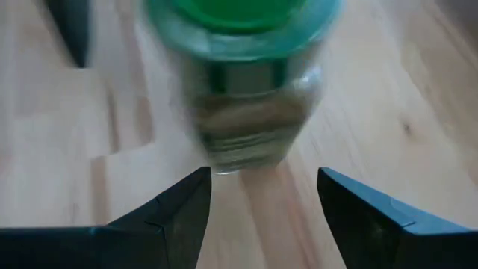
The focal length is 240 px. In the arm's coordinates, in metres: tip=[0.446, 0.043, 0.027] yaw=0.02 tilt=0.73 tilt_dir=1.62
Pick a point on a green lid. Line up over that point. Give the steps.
Green lid: at (229, 16)
Spot straight below the gripper: (262, 188)
Offset right in the image ~ -0.012 m
Offset up in the image ~ 0.028 m
Image right, in the arm's axes = (cos(yaw), sin(yaw)) = (cos(0.02), sin(0.02)) = (1.000, 0.020)
Image up, in the arm's axes = (-sin(yaw), cos(yaw)) = (-0.020, 1.000)
Move = offset right * image right + offset up * image up = -0.012 * (1.000, 0.020) + 0.028 * (-0.020, 1.000) = (-0.013, 0.028) m
Target = tip + move = (0.446, 0.043) + (-0.013, 0.028) = (0.433, 0.071) m
Distance to move = sqrt((-0.013)**2 + 0.028**2) = 0.031 m
Lined up already (within 0.02 m)? 0.031 >= 0.02, so no
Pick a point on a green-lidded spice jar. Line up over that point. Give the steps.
Green-lidded spice jar: at (243, 43)
Spot straight below the gripper: (262, 188)
Offset right in the image ~ -0.010 m
Offset up in the image ~ 0.023 m
Image right, in the arm's axes = (cos(yaw), sin(yaw)) = (cos(0.02), sin(0.02)) = (1.000, 0.020)
Image up, in the arm's axes = (-sin(yaw), cos(yaw)) = (-0.020, 1.000)
Move = offset right * image right + offset up * image up = -0.010 * (1.000, 0.020) + 0.023 * (-0.020, 1.000) = (-0.010, 0.023) m
Target = tip + move = (0.446, 0.043) + (-0.010, 0.023) = (0.436, 0.066) m
Distance to move = sqrt((-0.010)**2 + 0.023**2) = 0.025 m
Lined up already (within 0.02 m)? 0.025 >= 0.02, so no
